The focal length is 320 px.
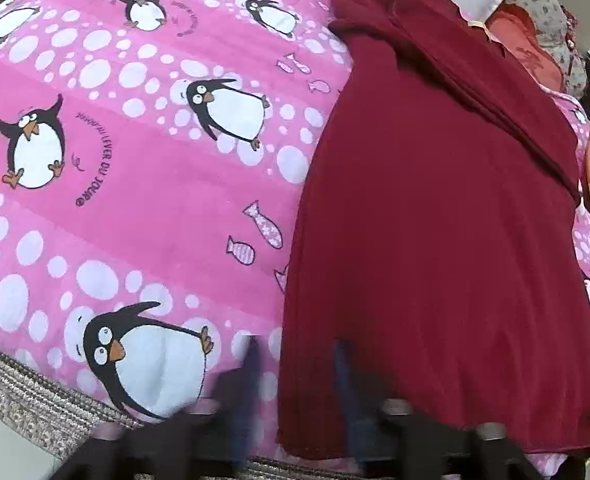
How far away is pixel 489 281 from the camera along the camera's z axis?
198 mm

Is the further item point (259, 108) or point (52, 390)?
point (259, 108)

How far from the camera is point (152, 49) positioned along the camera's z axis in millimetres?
167

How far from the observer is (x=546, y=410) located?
0.548ft

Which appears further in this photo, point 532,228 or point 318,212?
point 532,228

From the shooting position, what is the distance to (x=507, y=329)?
0.609 ft

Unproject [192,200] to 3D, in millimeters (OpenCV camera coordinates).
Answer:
(-48, -19, 146)

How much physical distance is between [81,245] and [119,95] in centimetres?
9.0

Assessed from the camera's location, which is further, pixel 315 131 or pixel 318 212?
pixel 315 131

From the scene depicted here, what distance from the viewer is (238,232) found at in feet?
0.49

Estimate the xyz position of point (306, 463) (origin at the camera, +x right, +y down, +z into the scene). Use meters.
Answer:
(0.006, 0.105, 0.124)

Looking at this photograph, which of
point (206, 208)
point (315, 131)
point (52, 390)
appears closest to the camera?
point (52, 390)

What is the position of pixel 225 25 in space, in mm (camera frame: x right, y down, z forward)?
(-53, -168, 204)

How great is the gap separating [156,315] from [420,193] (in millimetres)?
172

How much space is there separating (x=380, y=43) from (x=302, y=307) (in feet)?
0.80

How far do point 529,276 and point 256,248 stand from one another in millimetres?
231

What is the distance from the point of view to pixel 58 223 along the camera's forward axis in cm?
11.1

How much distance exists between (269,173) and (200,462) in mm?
140

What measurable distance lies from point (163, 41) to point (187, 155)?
10.0 centimetres

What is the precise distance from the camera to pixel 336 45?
0.25 metres

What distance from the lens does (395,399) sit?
0.08 meters

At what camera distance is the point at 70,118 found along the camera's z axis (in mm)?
128

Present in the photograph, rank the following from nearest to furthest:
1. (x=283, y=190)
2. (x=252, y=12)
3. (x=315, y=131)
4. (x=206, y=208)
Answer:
(x=206, y=208)
(x=283, y=190)
(x=315, y=131)
(x=252, y=12)
